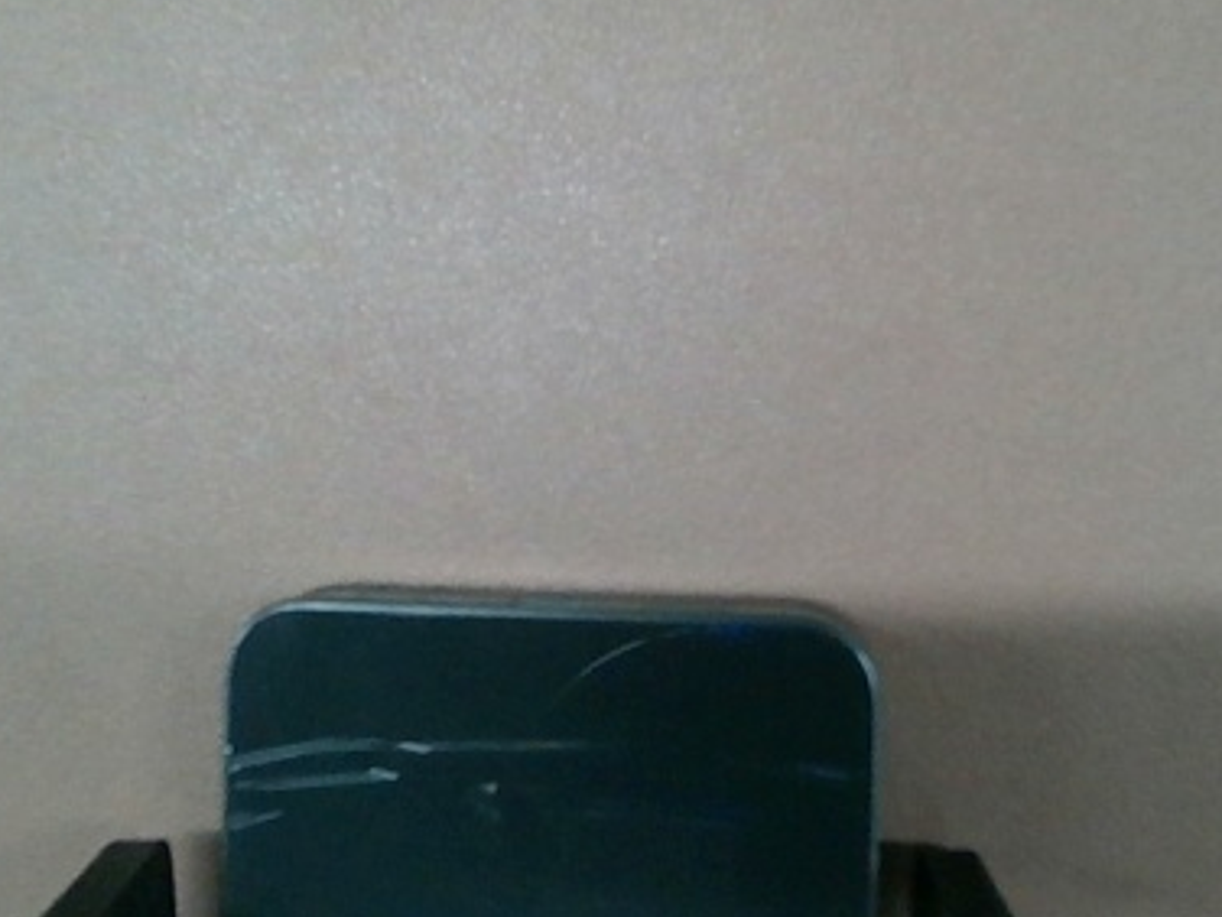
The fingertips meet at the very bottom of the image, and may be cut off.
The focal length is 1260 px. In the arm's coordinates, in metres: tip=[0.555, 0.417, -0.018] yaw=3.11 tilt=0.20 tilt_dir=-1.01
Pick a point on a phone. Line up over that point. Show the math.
Phone: at (547, 889)
Where the gripper would land: (555, 879)
Offset right in the picture ≈ 0.005 m
Offset up in the picture ≈ 0.009 m
Picture right, in the arm's axes = (cos(yaw), sin(yaw)) = (cos(3.11), sin(3.11)) = (-1.000, 0.032)
Picture up, in the arm's axes = (-sin(yaw), cos(yaw)) = (-0.032, -1.000)
Move = offset right × picture right + offset up × picture up = 0.005 × (-1.000, 0.032) + 0.009 × (-0.032, -1.000) = (-0.005, -0.009) m
Target = tip + move = (0.555, 0.417) + (-0.005, -0.009) = (0.550, 0.408) m
Distance to move = √((-0.005)² + (-0.009)²) = 0.010 m
Lined up already (within 0.02 m)? 0.010 < 0.02, so yes
